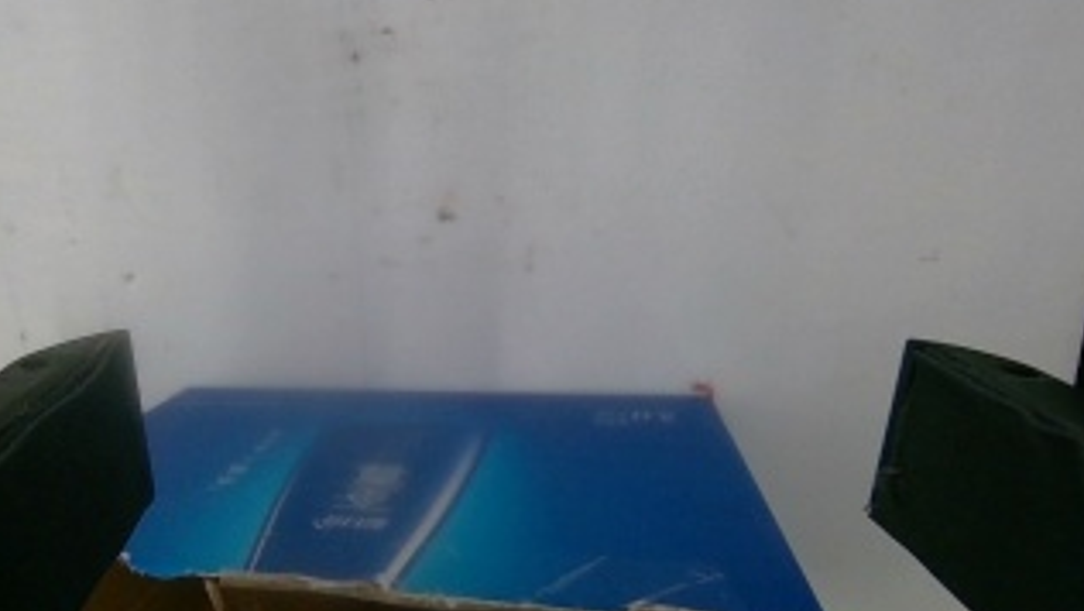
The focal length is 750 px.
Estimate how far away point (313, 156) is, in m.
0.326
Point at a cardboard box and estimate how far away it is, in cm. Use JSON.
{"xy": [444, 564], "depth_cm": 19.7}
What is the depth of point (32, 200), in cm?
35.3
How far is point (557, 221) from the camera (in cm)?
31.6
